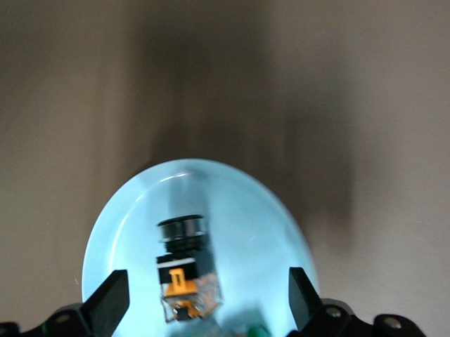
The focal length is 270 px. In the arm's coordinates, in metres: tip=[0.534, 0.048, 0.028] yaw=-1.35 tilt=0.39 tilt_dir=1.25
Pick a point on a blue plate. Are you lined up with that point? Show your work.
Blue plate: at (256, 238)
Going straight down, the gripper lands at: (231, 261)
Gap right in the picture ≈ 0.020 m
Gap up in the picture ≈ 0.017 m
Picture right, in the arm's axes = (cos(yaw), sin(yaw)) = (cos(-1.35), sin(-1.35)) = (0.219, -0.976)
Picture up, in the arm's axes = (-sin(yaw), cos(yaw)) = (0.976, 0.219)
Move = gap right · picture right + gap up · picture up = 0.020 · (0.219, -0.976) + 0.017 · (0.976, 0.219) = (0.021, -0.016) m
New position = tip + move = (0.534, 0.048) + (0.021, -0.016) = (0.555, 0.032) m
Length of the move = √(0.021² + (-0.016)²) = 0.026 m
Lined up (within 0.02 m)? 0.026 ≥ 0.02, so no
